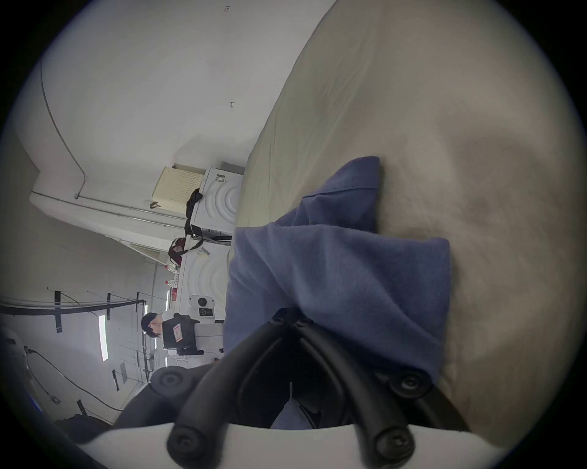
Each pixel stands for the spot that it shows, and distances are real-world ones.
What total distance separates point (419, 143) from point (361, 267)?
0.219 ft

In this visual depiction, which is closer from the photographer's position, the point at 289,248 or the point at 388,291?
the point at 388,291

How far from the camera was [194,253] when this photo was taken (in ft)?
3.583

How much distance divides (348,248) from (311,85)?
0.982 feet

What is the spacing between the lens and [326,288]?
0.256ft

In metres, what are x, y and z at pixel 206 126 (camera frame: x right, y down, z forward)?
(-0.670, -0.829, 1.054)

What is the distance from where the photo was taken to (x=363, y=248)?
0.239 ft

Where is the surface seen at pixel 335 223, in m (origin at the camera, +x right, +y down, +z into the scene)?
(0.025, -0.007, 0.100)

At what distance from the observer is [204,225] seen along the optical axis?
3.859 ft

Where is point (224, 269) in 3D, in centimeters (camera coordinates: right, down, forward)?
(-49.3, 24.5, 115.5)

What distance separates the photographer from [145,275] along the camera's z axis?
2.900 metres

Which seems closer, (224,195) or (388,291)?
(388,291)

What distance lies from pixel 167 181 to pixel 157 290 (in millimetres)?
3013

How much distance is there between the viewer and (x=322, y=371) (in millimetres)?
61

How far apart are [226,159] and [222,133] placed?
0.316m

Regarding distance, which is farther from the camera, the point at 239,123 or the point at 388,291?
the point at 239,123

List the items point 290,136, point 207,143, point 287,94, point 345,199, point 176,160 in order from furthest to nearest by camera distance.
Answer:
point 176,160 > point 207,143 > point 287,94 > point 290,136 > point 345,199

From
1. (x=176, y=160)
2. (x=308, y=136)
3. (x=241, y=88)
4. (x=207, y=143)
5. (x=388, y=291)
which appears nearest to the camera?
(x=388, y=291)

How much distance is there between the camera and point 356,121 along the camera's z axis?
108mm

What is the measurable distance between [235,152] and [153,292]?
3.628 m

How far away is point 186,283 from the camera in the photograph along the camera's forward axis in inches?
39.90

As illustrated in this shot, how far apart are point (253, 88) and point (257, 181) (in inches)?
31.18

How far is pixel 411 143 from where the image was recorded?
6.6 centimetres
